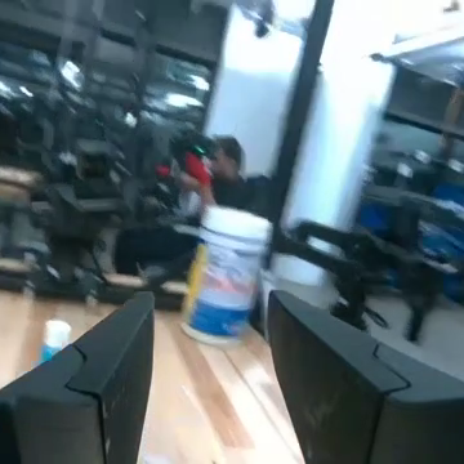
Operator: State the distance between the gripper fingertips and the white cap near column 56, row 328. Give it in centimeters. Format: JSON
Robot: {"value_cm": 34.2}
